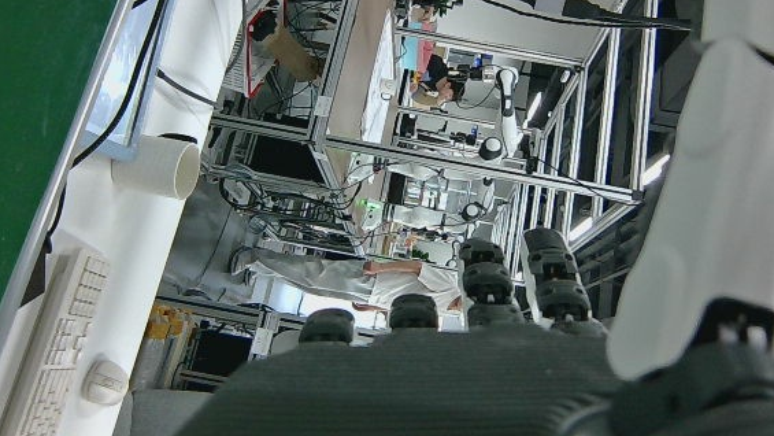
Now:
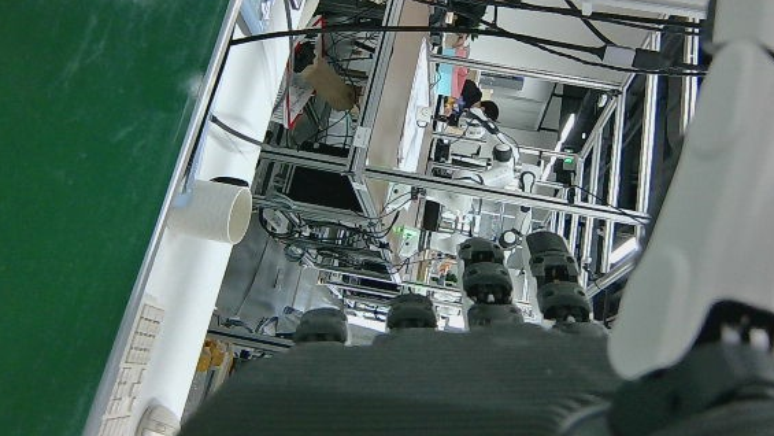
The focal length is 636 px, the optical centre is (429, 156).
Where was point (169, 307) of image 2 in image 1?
[115, 262]
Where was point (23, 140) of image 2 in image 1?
out of view
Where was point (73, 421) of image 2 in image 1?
out of view
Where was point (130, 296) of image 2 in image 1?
[38, 204]
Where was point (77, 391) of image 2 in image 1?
out of view
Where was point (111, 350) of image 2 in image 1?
[18, 254]
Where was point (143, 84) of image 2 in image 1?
out of view
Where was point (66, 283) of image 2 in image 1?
out of view
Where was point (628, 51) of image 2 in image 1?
out of view
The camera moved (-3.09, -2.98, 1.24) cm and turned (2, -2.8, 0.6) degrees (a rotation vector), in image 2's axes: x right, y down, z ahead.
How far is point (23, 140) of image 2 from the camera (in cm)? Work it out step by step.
Match in image 1: out of view, so can't triangulate
Depth by eye: about 20.2 cm
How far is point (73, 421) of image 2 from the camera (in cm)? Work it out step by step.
Match in image 1: out of view, so can't triangulate
Depth by eye: about 26.0 cm
